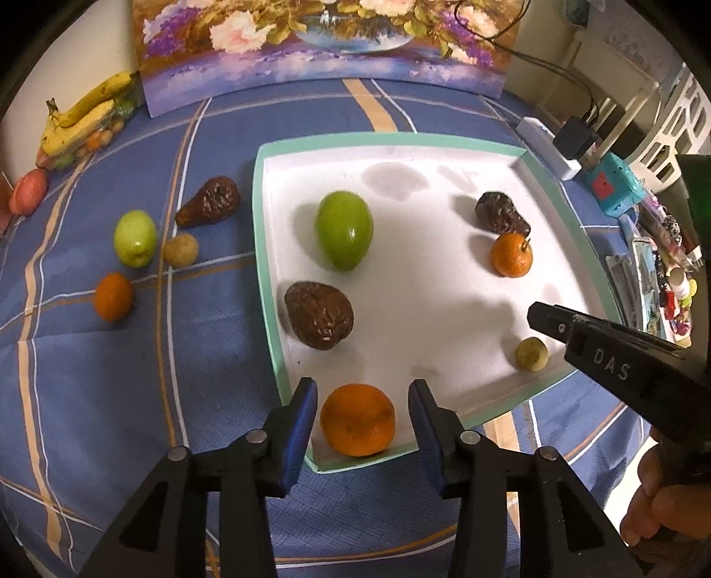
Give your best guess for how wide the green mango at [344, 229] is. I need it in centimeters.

3.6 cm

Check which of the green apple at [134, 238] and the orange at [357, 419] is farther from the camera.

the green apple

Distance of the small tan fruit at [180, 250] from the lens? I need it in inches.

5.9 in

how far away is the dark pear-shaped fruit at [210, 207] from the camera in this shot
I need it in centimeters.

16.5 cm

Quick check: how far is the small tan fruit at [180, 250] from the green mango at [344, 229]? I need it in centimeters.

11.1 cm

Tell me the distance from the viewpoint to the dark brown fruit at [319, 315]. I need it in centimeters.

13.7 cm

